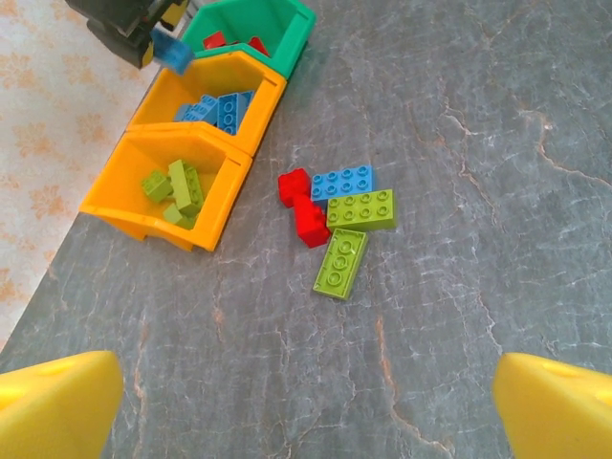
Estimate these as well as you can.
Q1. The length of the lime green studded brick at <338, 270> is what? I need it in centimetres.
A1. ~6.3 centimetres

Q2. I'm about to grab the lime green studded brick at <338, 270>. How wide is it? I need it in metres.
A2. ~0.033 metres

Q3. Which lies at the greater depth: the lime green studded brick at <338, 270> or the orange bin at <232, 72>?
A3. the orange bin

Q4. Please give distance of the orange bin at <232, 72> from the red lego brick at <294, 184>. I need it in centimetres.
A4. ~19.5 centimetres

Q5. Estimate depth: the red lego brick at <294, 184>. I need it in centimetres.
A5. ~40.2 centimetres

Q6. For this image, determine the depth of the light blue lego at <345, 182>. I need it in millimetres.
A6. ~377 millimetres

